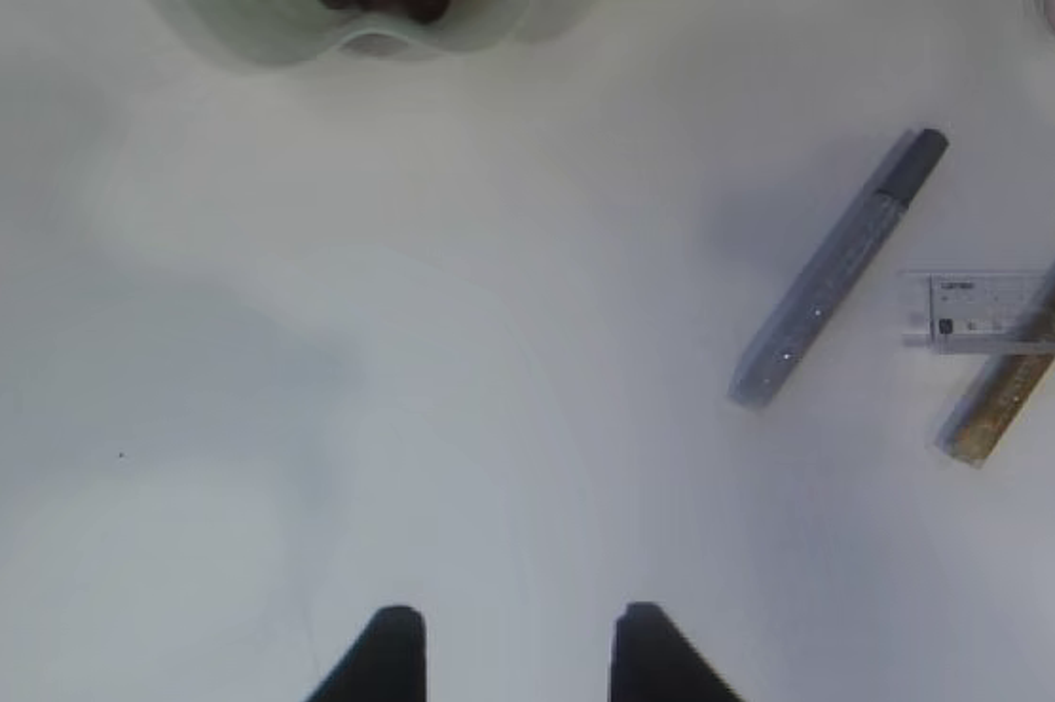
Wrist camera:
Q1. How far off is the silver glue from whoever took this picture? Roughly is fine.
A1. 36 cm.

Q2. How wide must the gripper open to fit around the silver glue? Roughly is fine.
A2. 2 cm.

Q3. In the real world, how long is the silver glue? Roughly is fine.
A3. 13 cm.

